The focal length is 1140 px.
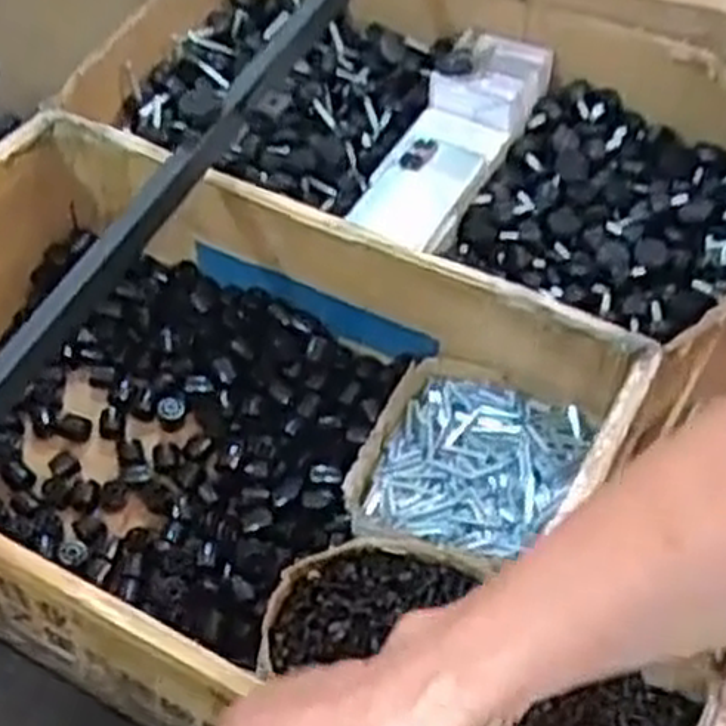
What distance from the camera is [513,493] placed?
2.618 feet

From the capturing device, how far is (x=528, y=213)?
1.01 metres

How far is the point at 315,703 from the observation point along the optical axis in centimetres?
48.1

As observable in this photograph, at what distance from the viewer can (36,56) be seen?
181.4 centimetres

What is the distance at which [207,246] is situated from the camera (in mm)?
945

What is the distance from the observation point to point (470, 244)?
3.290 feet

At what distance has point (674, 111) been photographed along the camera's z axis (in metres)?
1.04

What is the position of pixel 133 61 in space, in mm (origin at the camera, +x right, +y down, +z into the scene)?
(-227, -297, 1125)

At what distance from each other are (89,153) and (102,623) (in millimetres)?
443

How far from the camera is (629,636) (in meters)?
0.46

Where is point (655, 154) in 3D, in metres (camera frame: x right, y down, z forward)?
(0.259, -0.185, 1.050)

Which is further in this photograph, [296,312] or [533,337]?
[296,312]

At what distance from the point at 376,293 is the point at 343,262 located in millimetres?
34

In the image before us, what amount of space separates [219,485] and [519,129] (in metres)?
0.44

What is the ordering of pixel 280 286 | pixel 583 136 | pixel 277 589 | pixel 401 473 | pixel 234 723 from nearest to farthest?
pixel 234 723 → pixel 277 589 → pixel 401 473 → pixel 280 286 → pixel 583 136

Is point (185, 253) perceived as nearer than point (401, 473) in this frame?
No

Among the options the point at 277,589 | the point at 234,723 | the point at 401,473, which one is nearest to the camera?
the point at 234,723

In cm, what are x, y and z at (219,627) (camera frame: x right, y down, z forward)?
(-9.7, 17.9, 75.6)

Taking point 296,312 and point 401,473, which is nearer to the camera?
point 401,473

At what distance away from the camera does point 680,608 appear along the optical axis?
46.0cm

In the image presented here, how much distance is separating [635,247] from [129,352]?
43.5 cm

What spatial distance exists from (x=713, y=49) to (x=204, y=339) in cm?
50.5

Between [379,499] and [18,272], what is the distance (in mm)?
382
